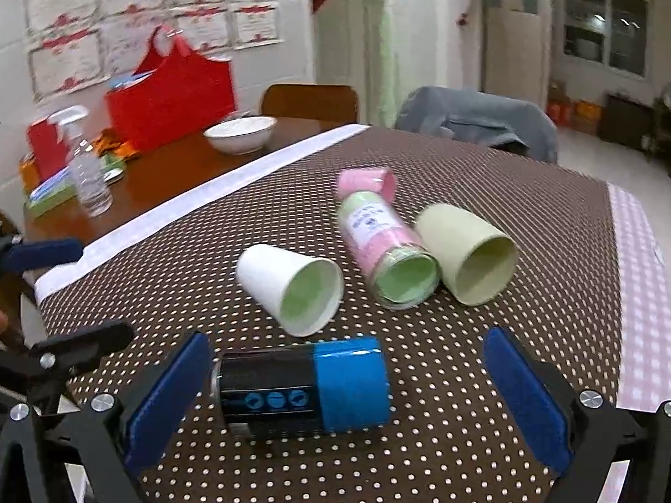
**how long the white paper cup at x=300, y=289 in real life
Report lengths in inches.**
3.8

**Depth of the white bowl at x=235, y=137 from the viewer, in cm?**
68.6

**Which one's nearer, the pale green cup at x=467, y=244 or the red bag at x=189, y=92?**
pale green cup

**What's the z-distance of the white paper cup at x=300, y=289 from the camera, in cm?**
30.4

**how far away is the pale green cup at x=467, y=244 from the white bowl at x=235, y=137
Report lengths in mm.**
566

